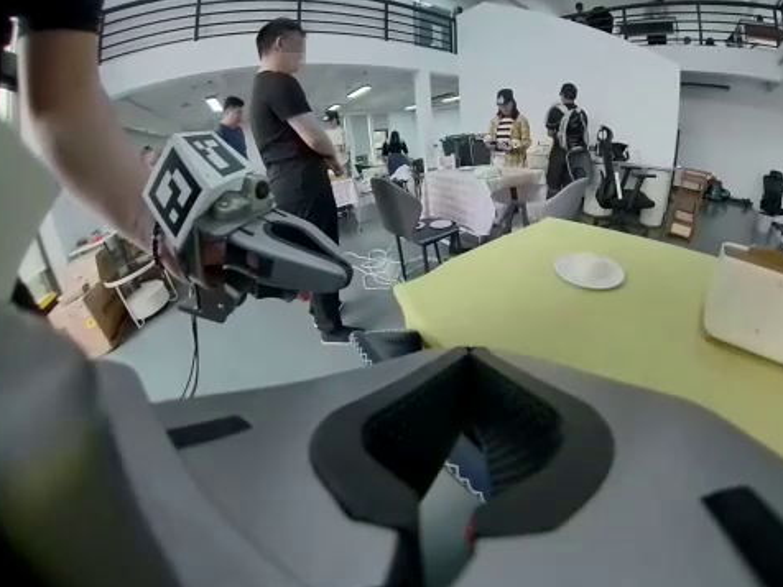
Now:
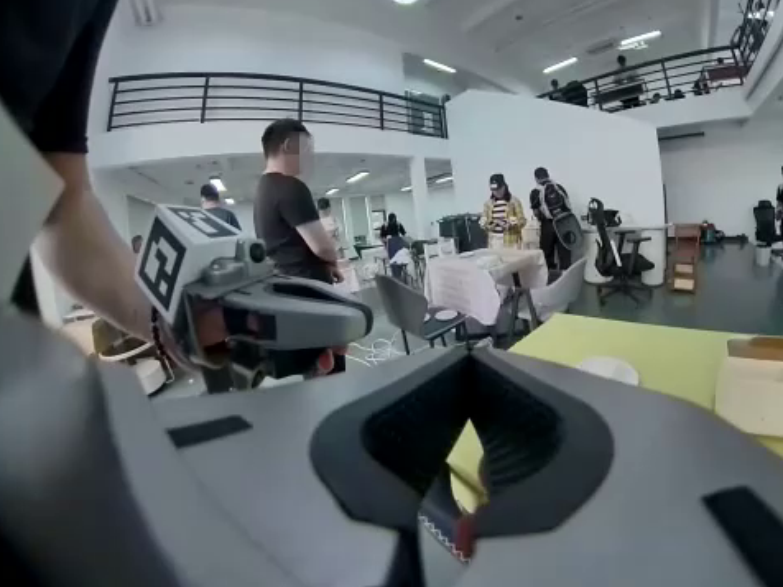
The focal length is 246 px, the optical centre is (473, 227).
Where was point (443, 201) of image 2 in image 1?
[448, 123]
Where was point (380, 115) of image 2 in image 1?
[385, 25]
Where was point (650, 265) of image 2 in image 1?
[650, 204]
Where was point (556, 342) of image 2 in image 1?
[541, 240]
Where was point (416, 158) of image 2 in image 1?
[422, 72]
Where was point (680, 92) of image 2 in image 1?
[711, 40]
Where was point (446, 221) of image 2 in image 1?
[449, 140]
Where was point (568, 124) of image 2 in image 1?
[589, 48]
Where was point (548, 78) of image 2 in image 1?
[573, 0]
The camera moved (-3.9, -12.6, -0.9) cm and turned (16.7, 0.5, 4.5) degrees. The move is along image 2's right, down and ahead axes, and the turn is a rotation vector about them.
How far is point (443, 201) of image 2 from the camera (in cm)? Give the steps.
Match in image 1: (448, 123)
Lens distortion: small
Corrected for the turn = (448, 123) rotated by (-16.7, -0.5, -4.5) degrees = (443, 202)
Disparity in y = 202 − 201 = 1 px, too small to triangulate
Depth by eye ≈ 809.4 cm
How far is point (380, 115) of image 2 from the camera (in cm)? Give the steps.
Match in image 1: (385, 25)
Lens distortion: too large to triangulate
Depth by eye ≈ 453.3 cm
